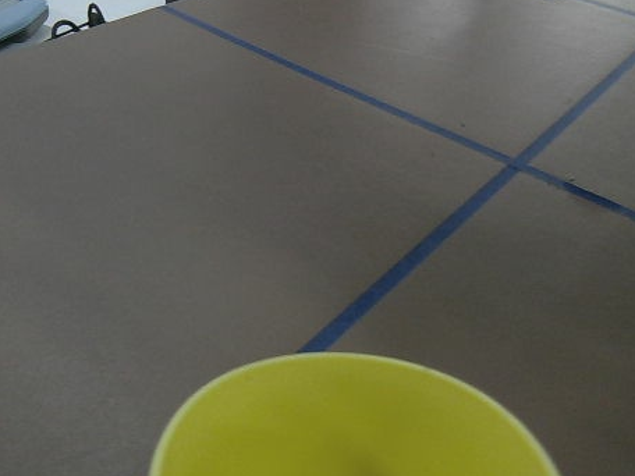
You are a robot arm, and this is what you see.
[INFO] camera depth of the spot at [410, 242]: 40.7cm
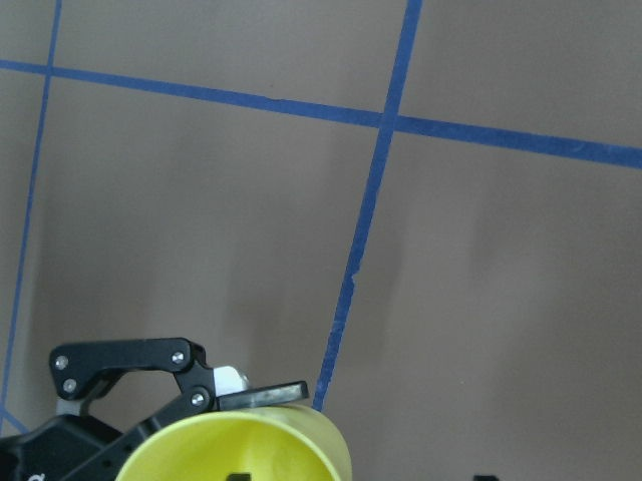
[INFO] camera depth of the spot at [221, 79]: 36.8cm
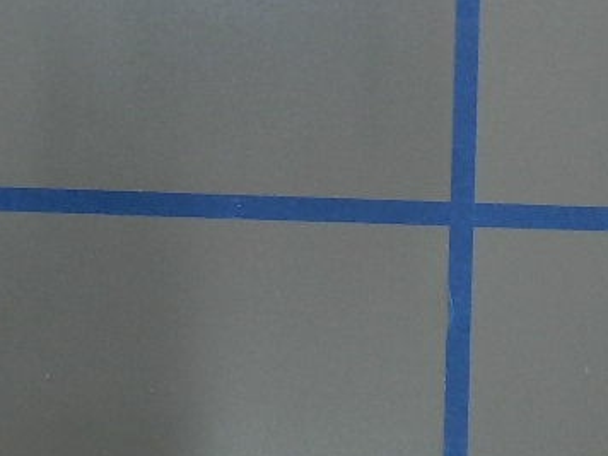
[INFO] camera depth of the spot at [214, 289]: 32.8cm
